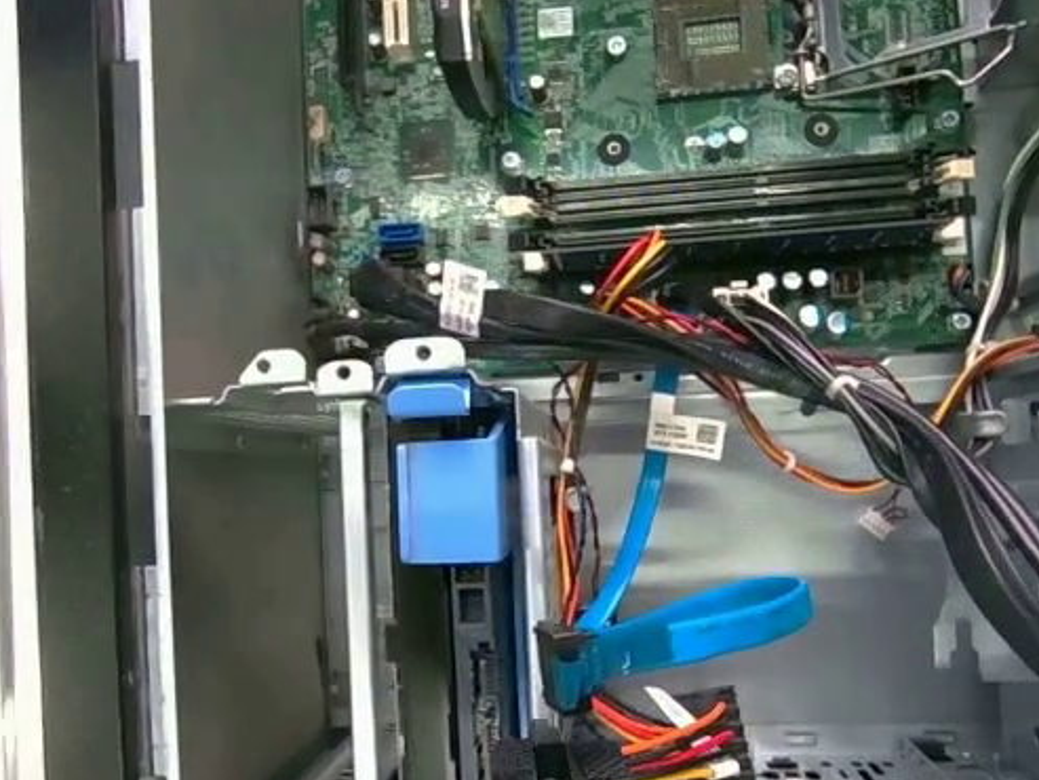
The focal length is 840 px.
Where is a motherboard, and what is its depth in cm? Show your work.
Pixel: (525, 106)
Edge pixels: (308, 146), (970, 146)
Size in the image = 970 − 308 = 662 px
Real size ≈ 24.6 cm
Depth = focal length × real size / size in the image = 840 × 24.6 / 662 = 31.2 cm
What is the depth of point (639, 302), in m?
0.268
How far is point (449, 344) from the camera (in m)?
0.177
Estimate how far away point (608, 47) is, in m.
0.314
